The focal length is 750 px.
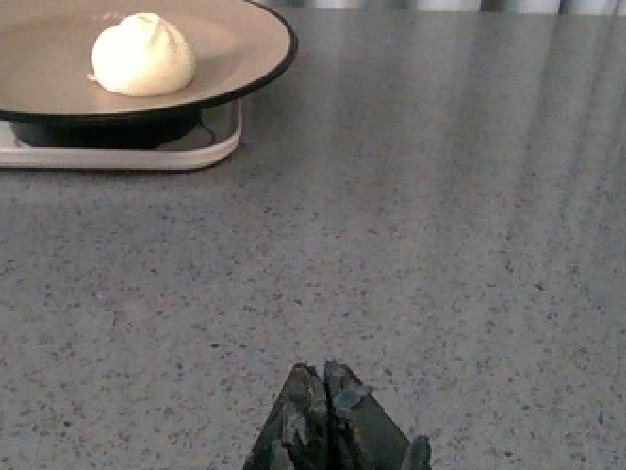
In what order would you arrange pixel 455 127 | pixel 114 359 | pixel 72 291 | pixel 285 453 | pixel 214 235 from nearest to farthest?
pixel 285 453, pixel 114 359, pixel 72 291, pixel 214 235, pixel 455 127

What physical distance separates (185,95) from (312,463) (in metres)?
0.361

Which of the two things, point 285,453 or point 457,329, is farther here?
point 457,329

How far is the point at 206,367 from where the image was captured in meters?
0.276

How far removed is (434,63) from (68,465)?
429mm

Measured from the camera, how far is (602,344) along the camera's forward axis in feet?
1.006

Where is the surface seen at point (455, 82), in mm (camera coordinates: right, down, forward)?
(100, -109, 543)

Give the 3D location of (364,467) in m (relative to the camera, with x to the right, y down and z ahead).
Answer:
(0.005, 0.024, 0.079)

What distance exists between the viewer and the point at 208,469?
0.237 metres

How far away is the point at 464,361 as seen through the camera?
0.956 ft

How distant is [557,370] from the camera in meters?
0.292

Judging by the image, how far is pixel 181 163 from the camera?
392mm

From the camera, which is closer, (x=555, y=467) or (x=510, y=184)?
(x=555, y=467)

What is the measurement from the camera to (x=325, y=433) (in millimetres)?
84

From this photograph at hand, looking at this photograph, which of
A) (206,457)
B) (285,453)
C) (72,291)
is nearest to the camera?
(285,453)

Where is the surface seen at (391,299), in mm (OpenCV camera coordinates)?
(32, 27, 321)

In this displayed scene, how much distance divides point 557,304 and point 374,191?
0.113m

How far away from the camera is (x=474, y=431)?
0.262m

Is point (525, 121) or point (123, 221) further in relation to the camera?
point (525, 121)

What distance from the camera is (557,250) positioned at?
1.188 ft

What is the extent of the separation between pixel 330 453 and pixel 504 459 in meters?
0.186

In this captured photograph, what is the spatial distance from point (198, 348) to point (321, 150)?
18.2 centimetres

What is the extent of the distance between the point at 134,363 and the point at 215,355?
0.030 meters
